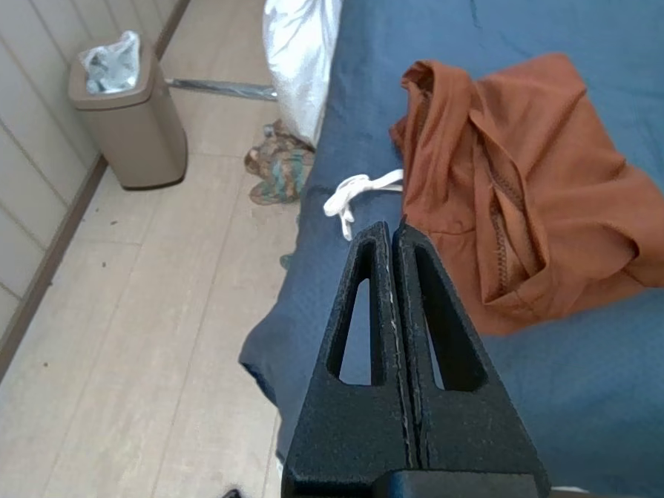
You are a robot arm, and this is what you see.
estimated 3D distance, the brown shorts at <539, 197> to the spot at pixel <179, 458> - 84.1 centimeters
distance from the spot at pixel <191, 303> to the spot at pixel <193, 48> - 88.3 centimeters
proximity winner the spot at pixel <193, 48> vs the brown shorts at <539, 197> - the brown shorts at <539, 197>
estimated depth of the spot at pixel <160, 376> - 102.3 centimeters
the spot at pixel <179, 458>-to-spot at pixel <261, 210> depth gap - 29.4 centimeters
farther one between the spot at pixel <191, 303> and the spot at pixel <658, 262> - the spot at pixel <191, 303>
